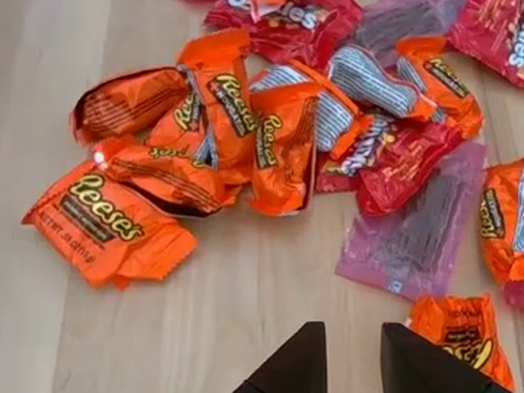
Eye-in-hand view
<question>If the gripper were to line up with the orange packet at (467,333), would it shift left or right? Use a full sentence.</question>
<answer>The orange packet at (467,333) is positioned to the gripper's right.</answer>
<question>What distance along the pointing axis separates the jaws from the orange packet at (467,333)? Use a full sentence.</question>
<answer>Moving straight along its axis, the tool tip reaches the level of the orange packet at (467,333) after 0.112m.</answer>
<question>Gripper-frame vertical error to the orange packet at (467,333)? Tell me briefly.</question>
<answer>You'd move 0.058m down.</answer>
